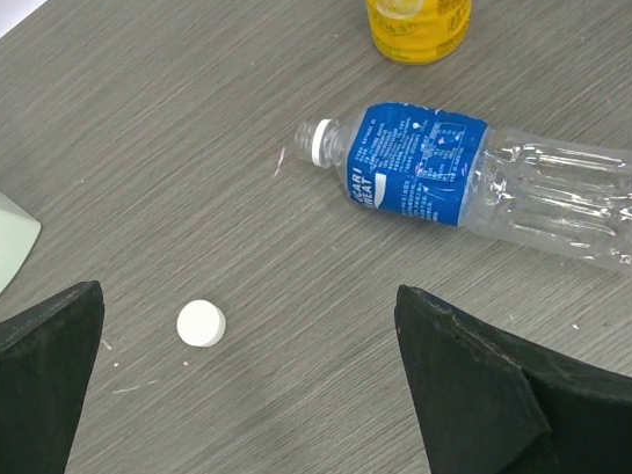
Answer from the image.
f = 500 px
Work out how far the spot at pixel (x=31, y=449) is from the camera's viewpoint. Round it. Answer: 10 cm
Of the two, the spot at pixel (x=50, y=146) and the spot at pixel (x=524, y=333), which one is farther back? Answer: the spot at pixel (x=50, y=146)
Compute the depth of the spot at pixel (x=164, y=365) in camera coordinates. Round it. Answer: 34 cm
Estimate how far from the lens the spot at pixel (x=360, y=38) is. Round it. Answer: 39 cm
